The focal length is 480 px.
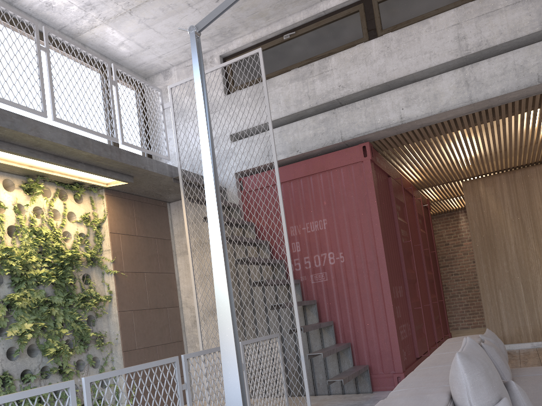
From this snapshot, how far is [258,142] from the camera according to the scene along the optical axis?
6.79 metres

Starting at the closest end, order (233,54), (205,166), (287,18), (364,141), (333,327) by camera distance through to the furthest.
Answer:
(205,166), (333,327), (364,141), (287,18), (233,54)

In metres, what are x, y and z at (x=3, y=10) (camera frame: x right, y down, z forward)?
(-3.00, -2.13, 5.77)

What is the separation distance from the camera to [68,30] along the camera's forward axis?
21.3 ft

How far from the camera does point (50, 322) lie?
5136mm

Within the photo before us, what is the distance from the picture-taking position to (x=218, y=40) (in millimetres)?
7160

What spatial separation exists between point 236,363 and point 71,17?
5529 mm

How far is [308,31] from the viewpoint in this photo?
6775 mm

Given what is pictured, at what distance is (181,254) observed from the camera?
7135 millimetres

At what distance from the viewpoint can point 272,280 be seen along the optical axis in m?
5.30

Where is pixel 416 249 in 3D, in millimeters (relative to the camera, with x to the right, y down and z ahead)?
(2480, 795, 8132)

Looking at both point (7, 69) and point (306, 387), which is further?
point (7, 69)

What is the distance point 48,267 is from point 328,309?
3.39 meters

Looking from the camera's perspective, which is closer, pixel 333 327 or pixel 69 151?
pixel 69 151

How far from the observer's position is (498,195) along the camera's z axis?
29.1 ft

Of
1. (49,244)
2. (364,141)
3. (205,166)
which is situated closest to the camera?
(205,166)

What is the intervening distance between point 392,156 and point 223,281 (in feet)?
17.7

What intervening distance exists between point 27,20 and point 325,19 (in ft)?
11.8

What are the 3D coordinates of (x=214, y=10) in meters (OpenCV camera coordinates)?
(-0.28, -0.95, 2.57)

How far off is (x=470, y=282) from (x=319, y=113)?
8.06m

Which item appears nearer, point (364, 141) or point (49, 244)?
point (49, 244)

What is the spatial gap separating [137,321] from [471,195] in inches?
255

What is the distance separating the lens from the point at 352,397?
5.46 metres
